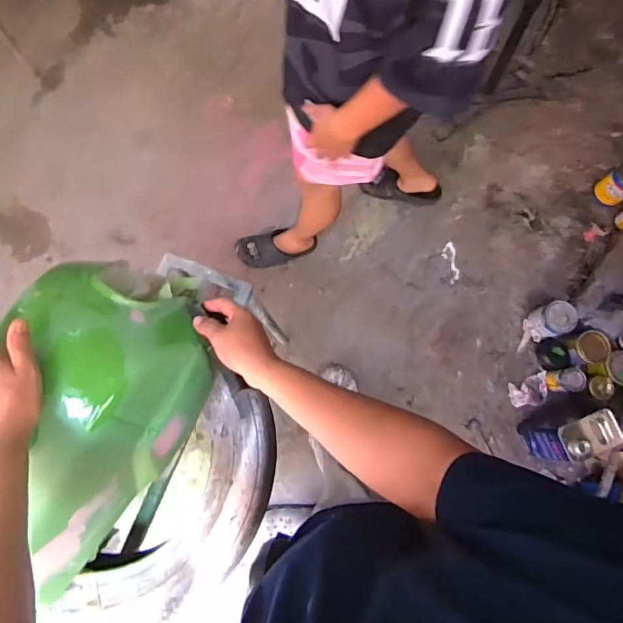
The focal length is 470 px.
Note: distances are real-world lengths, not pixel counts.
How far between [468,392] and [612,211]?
0.862 meters

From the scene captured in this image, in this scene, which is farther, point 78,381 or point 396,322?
point 396,322

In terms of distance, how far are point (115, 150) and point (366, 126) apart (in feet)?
4.086

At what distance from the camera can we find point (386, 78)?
2.343 ft

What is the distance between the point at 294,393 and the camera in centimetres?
55.7

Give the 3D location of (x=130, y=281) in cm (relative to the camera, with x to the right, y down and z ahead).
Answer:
(-26.8, -4.4, 69.5)

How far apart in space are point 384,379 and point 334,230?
1.765 feet

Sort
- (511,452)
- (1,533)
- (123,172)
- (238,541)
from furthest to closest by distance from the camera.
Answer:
1. (123,172)
2. (511,452)
3. (238,541)
4. (1,533)

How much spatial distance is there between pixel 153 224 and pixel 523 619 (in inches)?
67.68

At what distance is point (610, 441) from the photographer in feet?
4.105

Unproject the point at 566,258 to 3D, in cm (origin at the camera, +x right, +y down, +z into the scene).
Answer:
(87.7, -18.3, 161.3)

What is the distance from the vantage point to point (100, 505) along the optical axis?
61.4 centimetres

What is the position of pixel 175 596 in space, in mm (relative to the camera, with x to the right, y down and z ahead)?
(-195, 411, 676)

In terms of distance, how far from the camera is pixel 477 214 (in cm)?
161.5

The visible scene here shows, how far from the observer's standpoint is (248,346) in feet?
1.923

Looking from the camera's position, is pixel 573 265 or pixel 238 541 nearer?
pixel 238 541

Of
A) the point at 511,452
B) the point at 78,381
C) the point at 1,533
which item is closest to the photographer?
the point at 1,533

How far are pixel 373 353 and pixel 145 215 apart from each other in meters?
0.974

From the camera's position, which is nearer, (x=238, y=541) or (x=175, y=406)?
(x=175, y=406)

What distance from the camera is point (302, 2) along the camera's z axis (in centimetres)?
73.3

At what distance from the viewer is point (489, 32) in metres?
0.572

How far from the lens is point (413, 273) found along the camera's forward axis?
162.8cm

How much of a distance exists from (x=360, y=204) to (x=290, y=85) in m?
0.796
